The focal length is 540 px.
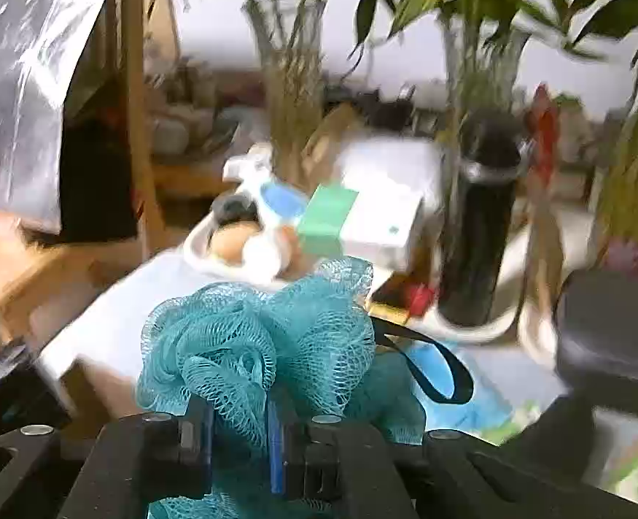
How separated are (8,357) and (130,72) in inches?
29.53

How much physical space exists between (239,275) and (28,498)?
1.984ft

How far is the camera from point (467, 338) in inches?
22.66

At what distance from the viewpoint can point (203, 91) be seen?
1.260 metres

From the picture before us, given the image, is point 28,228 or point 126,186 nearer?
point 28,228

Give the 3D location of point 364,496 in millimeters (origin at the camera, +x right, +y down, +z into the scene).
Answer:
(7, 32, 70)

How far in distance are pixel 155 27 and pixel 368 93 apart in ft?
2.356

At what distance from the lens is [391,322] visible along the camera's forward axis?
573 millimetres

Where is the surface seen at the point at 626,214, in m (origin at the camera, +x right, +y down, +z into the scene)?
(0.379, -0.055, 0.593)

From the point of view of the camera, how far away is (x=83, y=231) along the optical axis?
0.816 m

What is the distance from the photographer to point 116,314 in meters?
0.639

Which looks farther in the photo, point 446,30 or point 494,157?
point 446,30

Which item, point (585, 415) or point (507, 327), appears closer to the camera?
point (585, 415)

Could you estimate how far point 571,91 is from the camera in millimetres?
989

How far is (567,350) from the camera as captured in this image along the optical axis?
475 mm

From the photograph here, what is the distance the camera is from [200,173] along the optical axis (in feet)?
3.570

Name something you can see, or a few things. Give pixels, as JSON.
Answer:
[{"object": "teal mesh bath sponge", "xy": [270, 341]}]

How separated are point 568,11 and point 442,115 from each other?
551 millimetres
